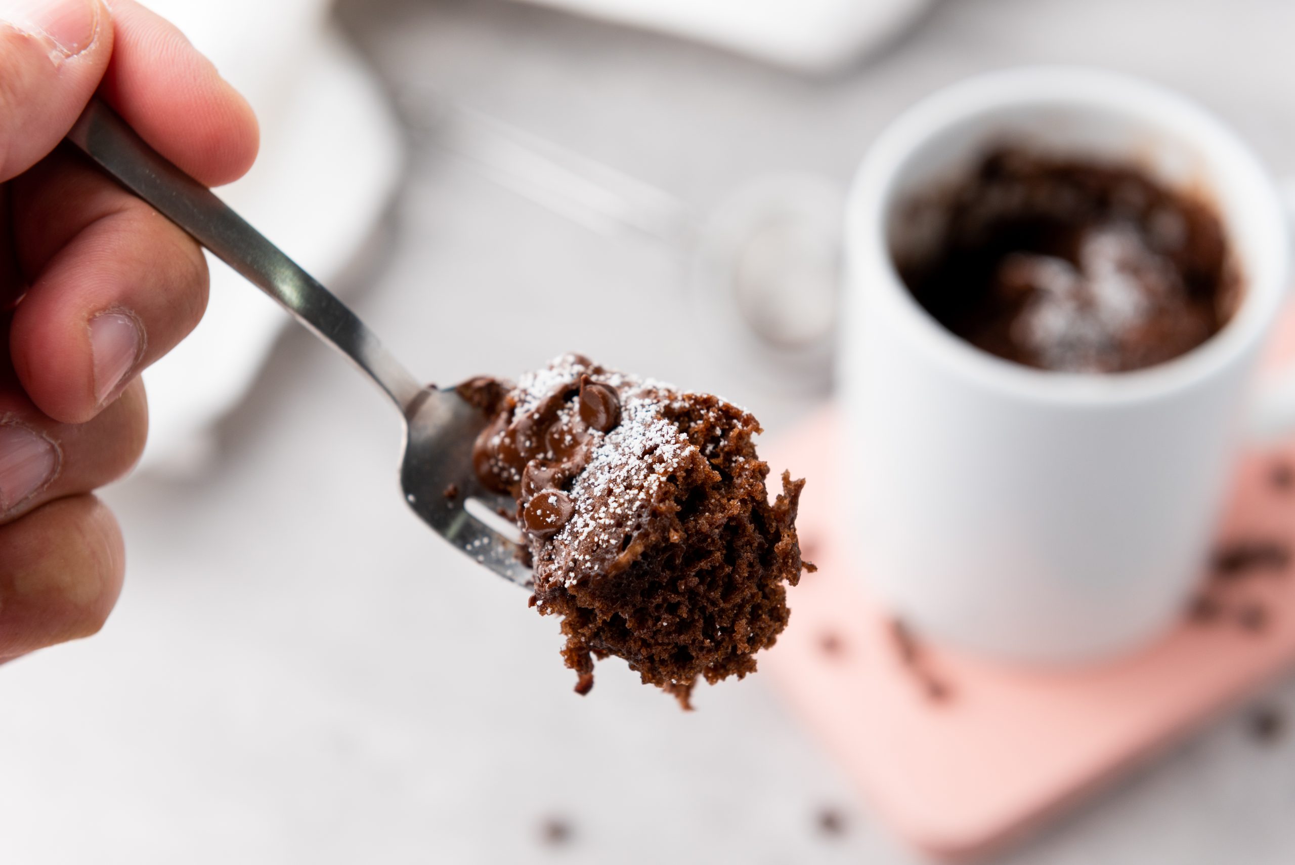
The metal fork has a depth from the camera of 0.224 meters.
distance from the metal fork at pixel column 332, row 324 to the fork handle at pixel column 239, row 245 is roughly 0.014 meters
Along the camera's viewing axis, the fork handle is 0.222 meters out.
